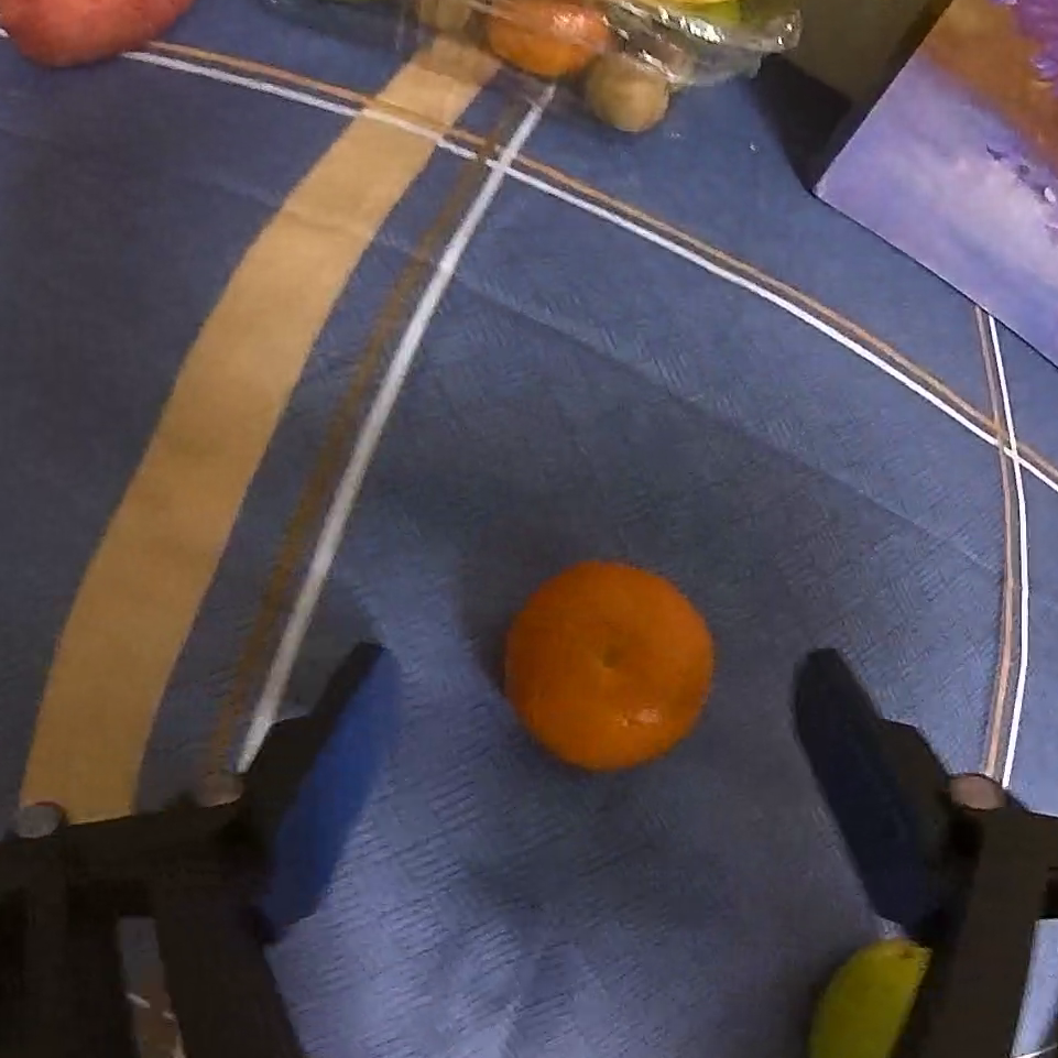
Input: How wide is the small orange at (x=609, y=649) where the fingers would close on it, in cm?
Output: Somewhere near 3.7 centimeters.
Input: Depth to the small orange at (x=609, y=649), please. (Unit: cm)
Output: Depth: 11.2 centimeters.
